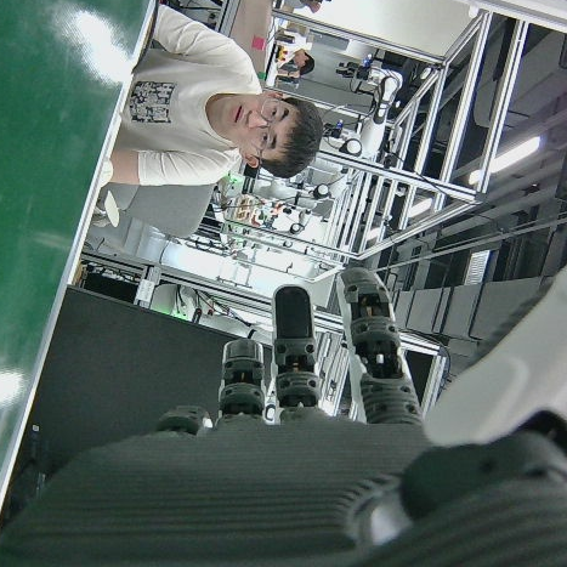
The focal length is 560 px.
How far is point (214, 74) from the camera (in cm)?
149.4
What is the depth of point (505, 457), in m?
0.082
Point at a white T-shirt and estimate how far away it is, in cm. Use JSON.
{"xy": [165, 124], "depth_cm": 151.6}
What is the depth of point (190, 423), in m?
0.169
